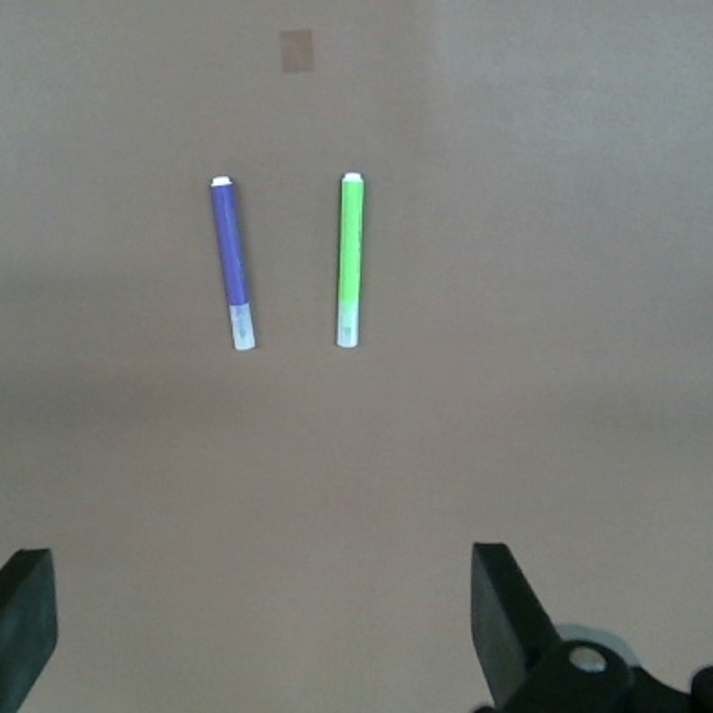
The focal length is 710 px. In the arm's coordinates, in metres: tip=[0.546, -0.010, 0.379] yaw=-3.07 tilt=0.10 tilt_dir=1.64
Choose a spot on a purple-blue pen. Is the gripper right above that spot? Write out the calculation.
Purple-blue pen: pixel (222, 190)
Spot straight below the gripper: (298, 280)
Offset right in the image ~ -0.055 m
Offset up in the image ~ 0.071 m
Image right, in the arm's axes = (cos(yaw), sin(yaw)) = (cos(-3.07), sin(-3.07)) = (-0.997, -0.072)
Image up, in the arm's axes = (-sin(yaw), cos(yaw)) = (0.072, -0.997)
Move = offset right * image right + offset up * image up = -0.055 * (-0.997, -0.072) + 0.071 * (0.072, -0.997) = (0.060, -0.067) m
Goal = tip + move = (0.546, -0.010) + (0.060, -0.067) = (0.606, -0.077) m
Distance to move = sqrt(0.060**2 + (-0.067)**2) = 0.090 m
Lined up (within 0.02 m)? 0.090 >= 0.02, so no
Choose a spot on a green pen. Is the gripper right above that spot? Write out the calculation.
Green pen: pixel (351, 184)
Spot straight below the gripper: (298, 280)
Offset right in the image ~ 0.041 m
Offset up in the image ~ 0.073 m
Image right, in the arm's axes = (cos(yaw), sin(yaw)) = (cos(-3.07), sin(-3.07)) = (-0.997, -0.072)
Image up, in the arm's axes = (-sin(yaw), cos(yaw)) = (0.072, -0.997)
Move = offset right * image right + offset up * image up = 0.041 * (-0.997, -0.072) + 0.073 * (0.072, -0.997) = (-0.036, -0.076) m
Goal = tip + move = (0.546, -0.010) + (-0.036, -0.076) = (0.510, -0.086) m
Distance to move = sqrt((-0.036)**2 + (-0.076)**2) = 0.084 m
Lined up (within 0.02 m)? 0.084 >= 0.02, so no
